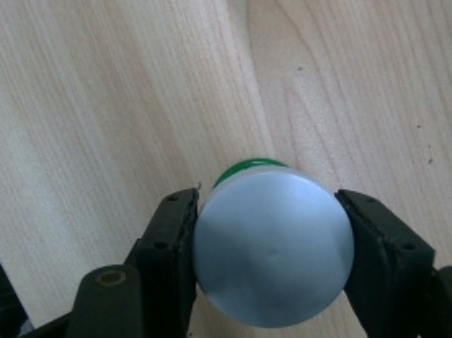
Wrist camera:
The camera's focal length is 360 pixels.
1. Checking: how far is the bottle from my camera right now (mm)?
~83 mm.
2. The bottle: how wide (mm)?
~38 mm.
